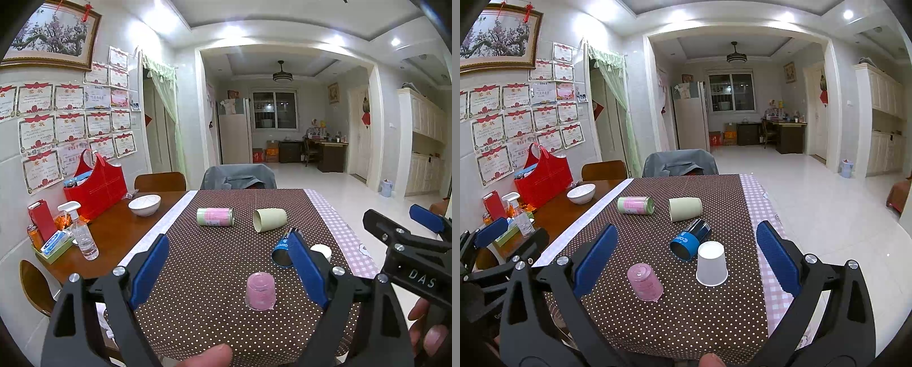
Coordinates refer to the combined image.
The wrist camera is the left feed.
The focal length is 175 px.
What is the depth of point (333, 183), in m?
2.910
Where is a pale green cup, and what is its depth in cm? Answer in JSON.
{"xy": [269, 219], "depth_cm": 55.0}
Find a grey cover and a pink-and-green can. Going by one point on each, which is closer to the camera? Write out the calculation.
Grey cover: pixel (239, 176), depth ≈ 120.1 cm
Pink-and-green can: pixel (215, 216), depth ≈ 60.9 cm
Depths: 60.9 < 120.1
Closer: pink-and-green can
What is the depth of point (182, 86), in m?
2.221
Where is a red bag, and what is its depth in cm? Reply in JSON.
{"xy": [96, 186], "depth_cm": 76.2}
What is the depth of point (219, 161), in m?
3.736
